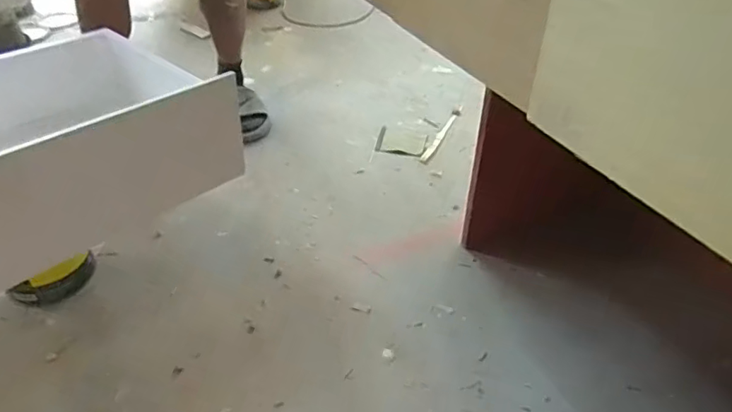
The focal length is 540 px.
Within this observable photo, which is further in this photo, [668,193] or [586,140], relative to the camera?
[586,140]

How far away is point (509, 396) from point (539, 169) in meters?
0.459

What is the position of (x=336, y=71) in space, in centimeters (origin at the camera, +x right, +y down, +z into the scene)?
(-9.6, -43.1, 176.3)

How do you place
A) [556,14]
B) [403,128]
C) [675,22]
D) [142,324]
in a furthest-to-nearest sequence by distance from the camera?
[403,128] > [142,324] > [556,14] > [675,22]

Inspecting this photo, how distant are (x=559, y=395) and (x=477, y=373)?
13.0 centimetres

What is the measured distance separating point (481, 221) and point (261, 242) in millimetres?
455

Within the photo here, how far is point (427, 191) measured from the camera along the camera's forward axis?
127.2 cm

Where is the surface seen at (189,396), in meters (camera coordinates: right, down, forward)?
(-0.277, 0.299, 0.832)

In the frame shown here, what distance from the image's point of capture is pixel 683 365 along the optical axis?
2.871 ft

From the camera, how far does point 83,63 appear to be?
1031 mm

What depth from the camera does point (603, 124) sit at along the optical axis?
569mm

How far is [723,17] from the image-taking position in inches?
18.77

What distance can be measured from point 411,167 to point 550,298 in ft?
1.561

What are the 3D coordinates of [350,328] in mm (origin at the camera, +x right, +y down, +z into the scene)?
(-27, 217, 948)

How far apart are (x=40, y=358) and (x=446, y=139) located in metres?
1.043

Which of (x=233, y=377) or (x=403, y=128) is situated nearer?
(x=233, y=377)

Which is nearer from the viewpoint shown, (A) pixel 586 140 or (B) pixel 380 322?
(A) pixel 586 140

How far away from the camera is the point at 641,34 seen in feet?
1.744

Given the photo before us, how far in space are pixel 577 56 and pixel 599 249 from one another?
550 millimetres

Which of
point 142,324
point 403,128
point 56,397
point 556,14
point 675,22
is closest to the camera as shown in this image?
point 675,22

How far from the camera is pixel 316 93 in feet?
5.355

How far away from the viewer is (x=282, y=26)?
6.769 ft

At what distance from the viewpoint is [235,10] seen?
4.347ft
